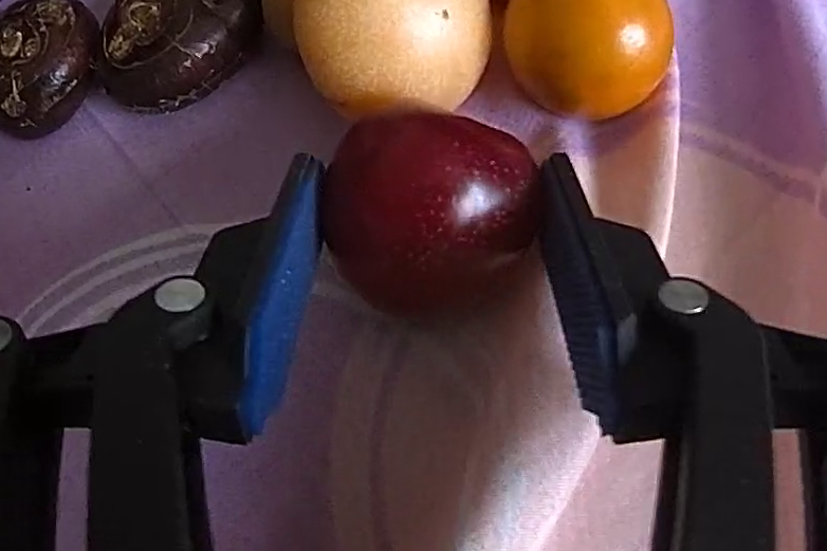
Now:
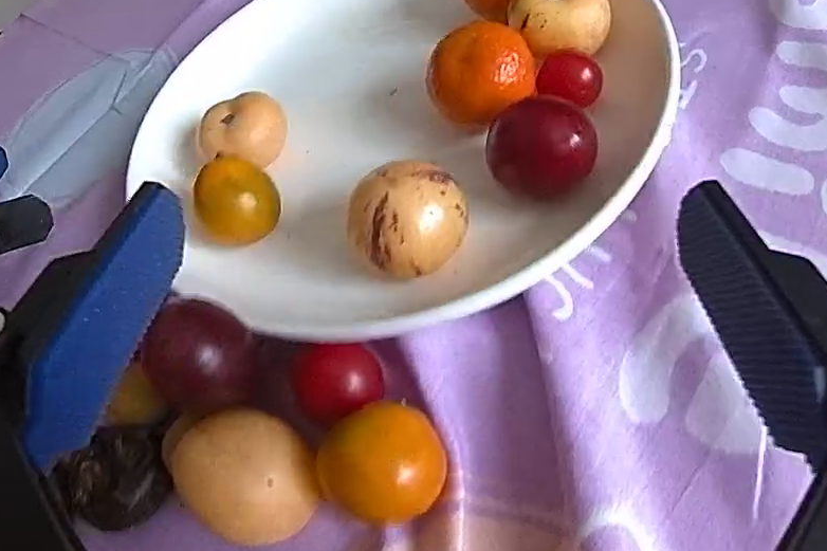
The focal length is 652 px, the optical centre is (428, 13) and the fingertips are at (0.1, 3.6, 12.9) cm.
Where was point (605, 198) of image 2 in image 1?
out of view
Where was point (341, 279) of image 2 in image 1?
out of view
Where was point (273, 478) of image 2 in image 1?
[449, 11]
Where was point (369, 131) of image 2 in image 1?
out of view
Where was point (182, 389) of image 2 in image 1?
out of view
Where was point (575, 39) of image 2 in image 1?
out of view
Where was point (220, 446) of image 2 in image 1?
out of view
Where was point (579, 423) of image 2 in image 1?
[820, 36]
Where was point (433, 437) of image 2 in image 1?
[662, 7]
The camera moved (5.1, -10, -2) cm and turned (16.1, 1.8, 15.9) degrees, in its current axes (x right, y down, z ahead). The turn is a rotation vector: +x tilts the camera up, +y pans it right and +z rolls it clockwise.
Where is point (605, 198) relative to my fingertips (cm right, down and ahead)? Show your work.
Same point in image 1: out of view, so can't triangulate
Depth ≈ 20.3 cm
Right of the camera ≈ 5.8 cm
Down from the camera ≈ 6.1 cm
Offset = (right, down, depth) - fingertips = (5.8, 6.1, 20.3) - (0.1, 3.6, 12.9) = (5.7, 2.5, 7.4) cm
Would the fingertips close on that exact spot? no
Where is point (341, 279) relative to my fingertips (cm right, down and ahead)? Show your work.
Same point in image 1: out of view, so can't triangulate
Depth ≈ 23.4 cm
Right of the camera ≈ -3.3 cm
Down from the camera ≈ 10.2 cm
Offset = (right, down, depth) - fingertips = (-3.3, 10.2, 23.4) - (0.1, 3.6, 12.9) = (-3.4, 6.6, 10.5) cm
Would the fingertips close on that exact spot? no
